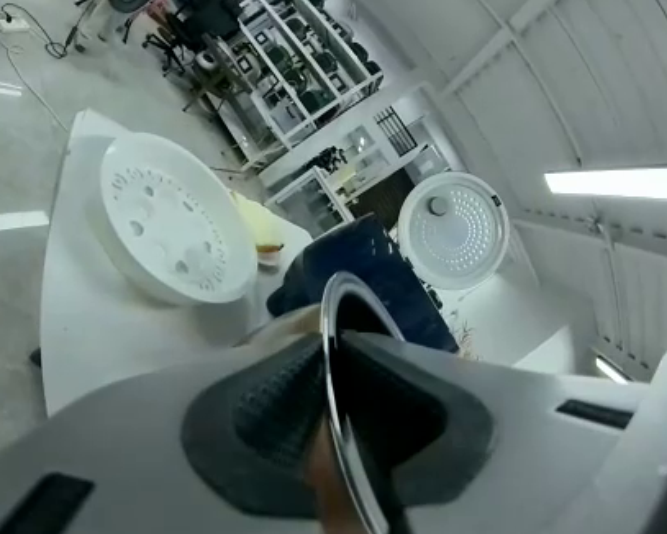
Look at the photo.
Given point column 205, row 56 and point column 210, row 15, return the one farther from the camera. Point column 205, row 56 is further away.
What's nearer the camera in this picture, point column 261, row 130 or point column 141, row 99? Point column 141, row 99, I think.
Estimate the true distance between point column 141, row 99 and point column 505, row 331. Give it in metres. Around 5.0 metres.
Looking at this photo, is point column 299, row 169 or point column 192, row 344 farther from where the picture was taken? Point column 299, row 169 lies farther out.
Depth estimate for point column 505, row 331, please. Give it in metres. Point column 505, row 331 sits about 3.2 metres away.
